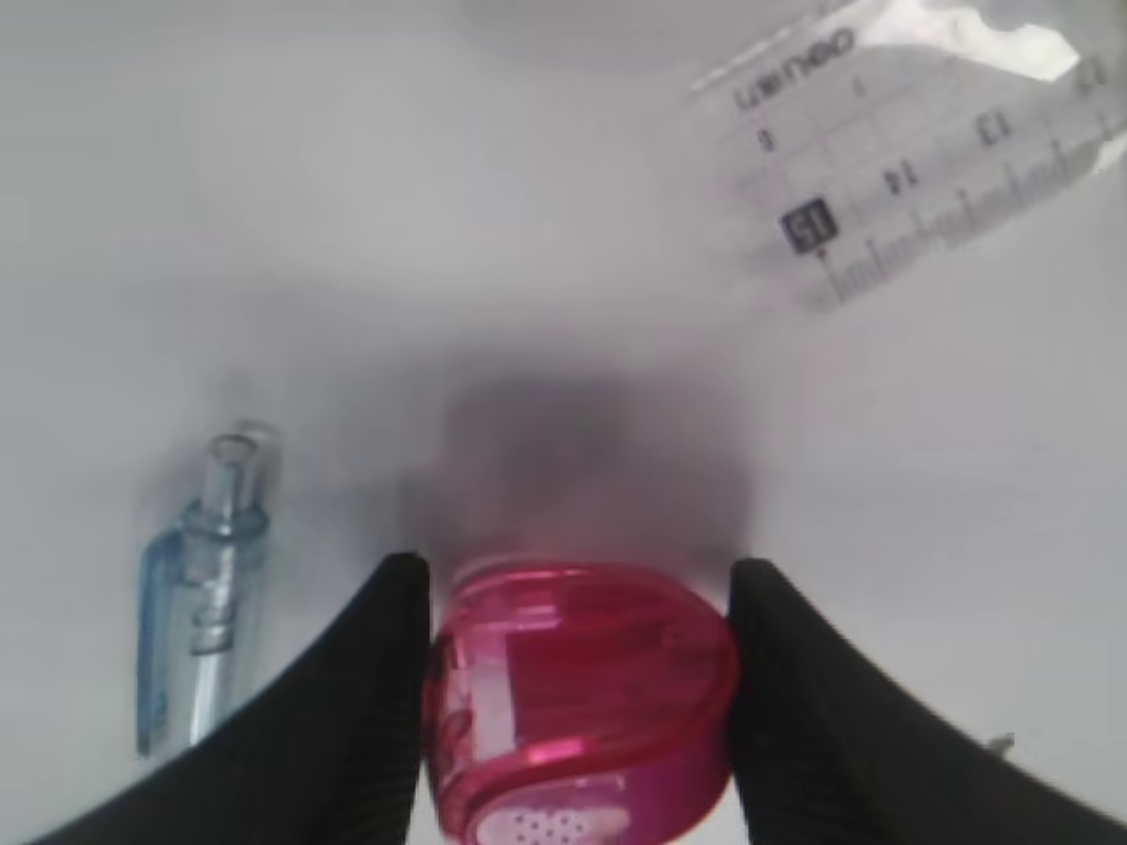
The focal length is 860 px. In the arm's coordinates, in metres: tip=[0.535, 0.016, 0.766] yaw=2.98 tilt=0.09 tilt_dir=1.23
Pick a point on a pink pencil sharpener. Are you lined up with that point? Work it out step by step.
Pink pencil sharpener: pixel (581, 685)
Spot straight below the gripper: (581, 622)
Gap right in the image ≈ 0.000 m
Gap up in the image ≈ 0.012 m (measured in the arm's xy plane; from this camera angle, the point appears below the landing spot)
Image right, in the arm's axes = (cos(yaw), sin(yaw)) = (cos(2.98), sin(2.98)) = (-0.987, 0.161)
Image up, in the arm's axes = (-sin(yaw), cos(yaw)) = (-0.161, -0.987)
Move = gap right × image right + gap up × image up = 0.000 × (-0.987, 0.161) + 0.012 × (-0.161, -0.987) = (-0.002, -0.012) m
New position = tip + move = (0.535, 0.016) + (-0.002, -0.012) = (0.533, 0.004) m
Length of the move = √((-0.002)² + (-0.012)²) = 0.012 m
Lined up (within 0.02 m)? 0.012 < 0.02, so yes
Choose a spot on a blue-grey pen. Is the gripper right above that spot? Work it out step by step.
Blue-grey pen: pixel (201, 571)
Spot straight below the gripper: (581, 622)
Gap right in the image ≈ -0.049 m
Gap up in the image ≈ 0.011 m
Image right, in the arm's axes = (cos(yaw), sin(yaw)) = (cos(2.98), sin(2.98)) = (-0.987, 0.161)
Image up, in the arm's axes = (-sin(yaw), cos(yaw)) = (-0.161, -0.987)
Move = gap right × image right + gap up × image up = -0.049 × (-0.987, 0.161) + 0.011 × (-0.161, -0.987) = (0.047, -0.019) m
New position = tip + move = (0.535, 0.016) + (0.047, -0.019) = (0.582, -0.003) m
Length of the move = √(0.047² + (-0.019)²) = 0.051 m
Lined up (within 0.02 m)? 0.051 ≥ 0.02, so no
